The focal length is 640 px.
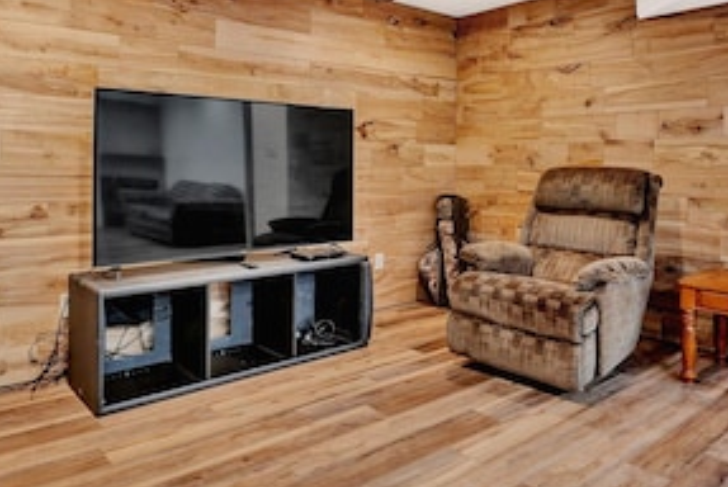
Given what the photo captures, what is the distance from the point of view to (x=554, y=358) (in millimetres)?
2963

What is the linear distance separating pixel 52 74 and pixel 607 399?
10.3ft

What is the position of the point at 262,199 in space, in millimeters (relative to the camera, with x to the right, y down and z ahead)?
(-525, -264, 3668)

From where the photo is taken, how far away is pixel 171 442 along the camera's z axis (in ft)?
9.01

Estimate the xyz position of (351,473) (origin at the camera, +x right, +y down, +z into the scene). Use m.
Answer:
(-0.02, 0.81, 2.39)

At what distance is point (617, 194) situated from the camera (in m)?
3.43

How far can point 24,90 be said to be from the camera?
3.32 m

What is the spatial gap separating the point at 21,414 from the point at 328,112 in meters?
2.10

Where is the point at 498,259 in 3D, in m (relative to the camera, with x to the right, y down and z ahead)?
(0.78, 0.08, 3.53)

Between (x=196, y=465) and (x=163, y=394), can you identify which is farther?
(x=163, y=394)

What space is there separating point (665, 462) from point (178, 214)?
2.48 m

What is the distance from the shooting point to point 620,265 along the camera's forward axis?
10.2ft

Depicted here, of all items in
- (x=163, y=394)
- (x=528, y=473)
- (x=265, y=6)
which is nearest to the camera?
(x=528, y=473)

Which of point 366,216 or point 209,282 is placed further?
point 366,216

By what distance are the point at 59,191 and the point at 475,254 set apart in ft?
7.08

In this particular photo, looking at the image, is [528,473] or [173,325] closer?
[528,473]

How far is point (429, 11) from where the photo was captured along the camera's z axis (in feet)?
15.6

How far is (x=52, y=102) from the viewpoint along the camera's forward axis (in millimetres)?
3397

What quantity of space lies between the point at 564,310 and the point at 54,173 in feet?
8.53

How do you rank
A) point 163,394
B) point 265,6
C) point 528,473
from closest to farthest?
point 528,473
point 163,394
point 265,6

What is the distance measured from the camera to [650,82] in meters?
3.69

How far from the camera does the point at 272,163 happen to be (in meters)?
3.68

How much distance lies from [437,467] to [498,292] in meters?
1.08
